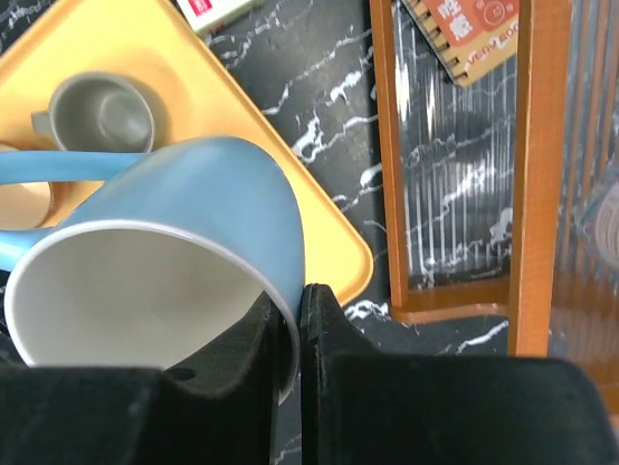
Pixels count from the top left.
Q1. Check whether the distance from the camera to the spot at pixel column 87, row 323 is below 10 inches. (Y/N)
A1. Y

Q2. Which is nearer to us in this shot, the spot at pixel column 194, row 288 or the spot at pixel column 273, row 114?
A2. The spot at pixel column 194, row 288

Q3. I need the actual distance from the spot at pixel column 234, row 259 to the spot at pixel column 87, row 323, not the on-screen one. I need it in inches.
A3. 2.8 inches

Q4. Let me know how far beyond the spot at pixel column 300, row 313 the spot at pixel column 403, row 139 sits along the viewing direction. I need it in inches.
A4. 8.9 inches

